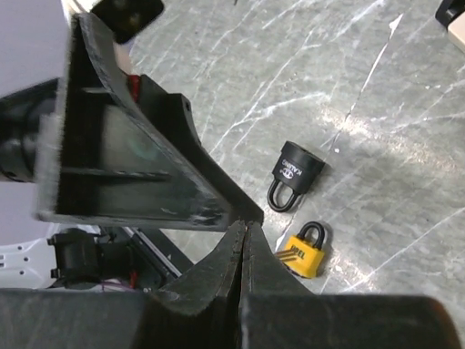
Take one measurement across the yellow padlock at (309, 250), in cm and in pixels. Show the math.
Physical span ≈ 4.3 cm
Opposite edges: (294, 236), (321, 261)
Apparent span = √((321 − 294)² + (261 − 236)²) = 37 px
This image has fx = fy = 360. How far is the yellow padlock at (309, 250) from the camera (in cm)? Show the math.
Depth = focal length × physical span / apparent span = 360 × 4.3 / 37 = 41.8 cm
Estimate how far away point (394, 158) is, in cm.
40.1
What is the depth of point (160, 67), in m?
0.665
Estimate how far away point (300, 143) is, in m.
0.473
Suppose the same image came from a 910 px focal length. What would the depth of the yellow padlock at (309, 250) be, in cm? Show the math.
Depth = focal length × physical span / apparent span = 910 × 4.3 / 37 = 105.8 cm
